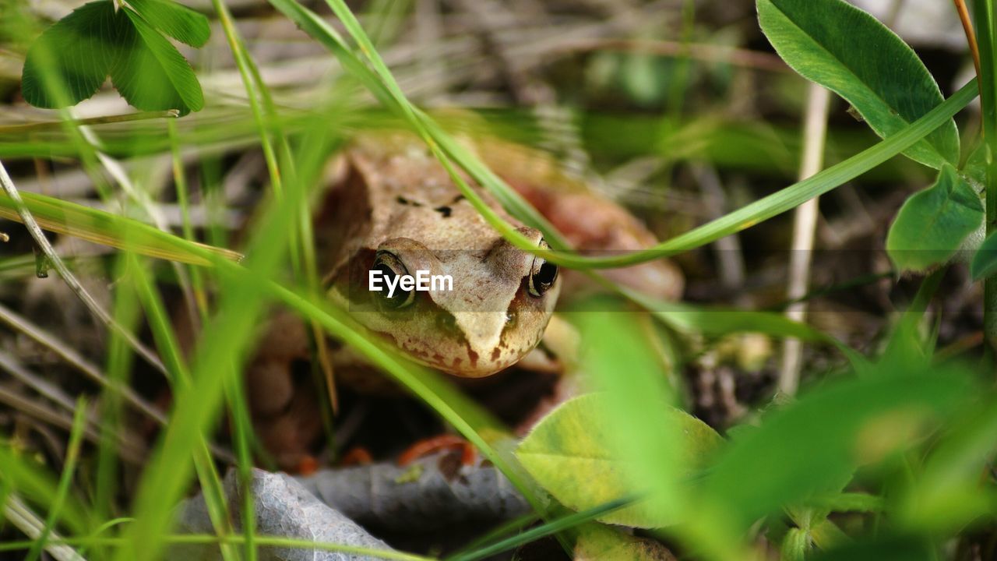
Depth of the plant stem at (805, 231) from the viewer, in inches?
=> Around 4.0 inches.
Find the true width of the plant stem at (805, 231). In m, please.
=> Around 0.002 metres.
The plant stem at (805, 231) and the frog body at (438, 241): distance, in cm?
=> Around 4.4 centimetres.
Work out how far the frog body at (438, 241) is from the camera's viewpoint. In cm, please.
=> Around 8.0 centimetres.
